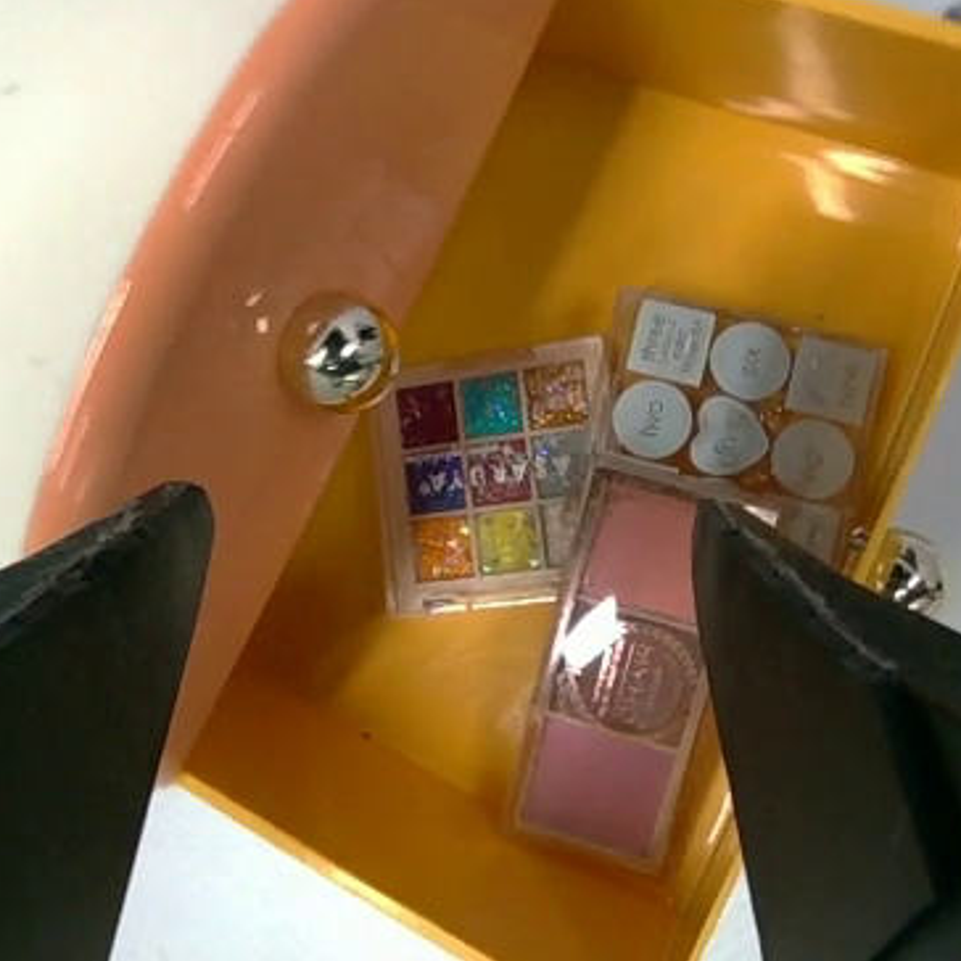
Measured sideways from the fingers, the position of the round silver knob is 2 cm to the left.
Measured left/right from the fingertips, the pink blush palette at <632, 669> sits 4 cm to the right.
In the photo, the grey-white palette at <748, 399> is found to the right of the gripper.
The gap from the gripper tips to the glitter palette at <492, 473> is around 14 cm.
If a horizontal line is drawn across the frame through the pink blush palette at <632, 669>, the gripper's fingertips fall above it.
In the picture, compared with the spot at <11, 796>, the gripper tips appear higher.
